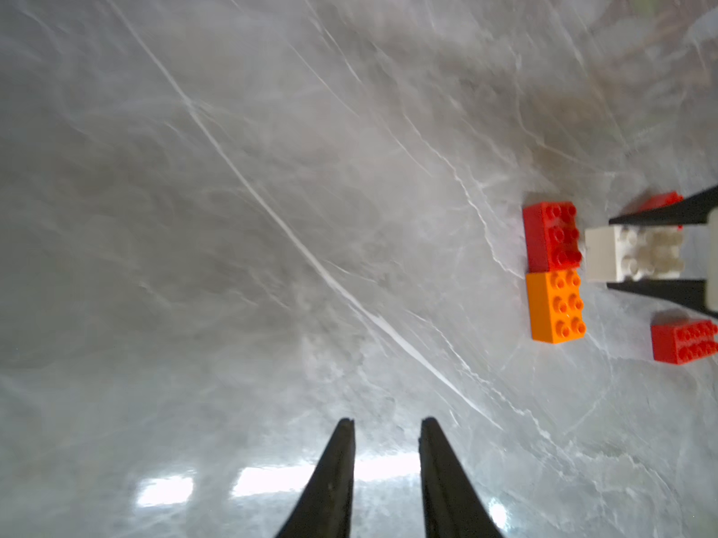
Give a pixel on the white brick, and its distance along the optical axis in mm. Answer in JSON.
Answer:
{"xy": [621, 254], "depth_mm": 168}

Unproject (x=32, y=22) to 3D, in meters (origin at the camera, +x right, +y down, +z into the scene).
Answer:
(-0.146, -0.104, 0.150)

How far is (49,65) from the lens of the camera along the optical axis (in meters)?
0.15

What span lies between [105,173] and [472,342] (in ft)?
0.73

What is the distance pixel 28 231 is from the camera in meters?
0.14

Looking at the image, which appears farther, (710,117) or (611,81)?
(710,117)

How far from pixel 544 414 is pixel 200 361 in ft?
0.78

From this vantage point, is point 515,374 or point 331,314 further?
point 515,374

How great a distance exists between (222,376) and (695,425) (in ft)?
1.42

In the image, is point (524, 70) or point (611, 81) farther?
point (611, 81)

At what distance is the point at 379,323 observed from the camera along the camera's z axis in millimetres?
188

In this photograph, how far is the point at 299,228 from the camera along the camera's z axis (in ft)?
0.58

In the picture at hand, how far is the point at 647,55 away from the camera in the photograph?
0.29 m

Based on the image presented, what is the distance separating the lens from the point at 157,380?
154 millimetres

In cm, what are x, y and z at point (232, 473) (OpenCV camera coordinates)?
(-6.3, 9.6, 16.1)

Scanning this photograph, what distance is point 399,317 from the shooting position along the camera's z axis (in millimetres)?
192

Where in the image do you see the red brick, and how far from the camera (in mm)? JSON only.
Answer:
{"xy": [552, 235], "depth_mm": 206}

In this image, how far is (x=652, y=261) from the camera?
0.17 metres

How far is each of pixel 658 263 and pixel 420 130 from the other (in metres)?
0.17
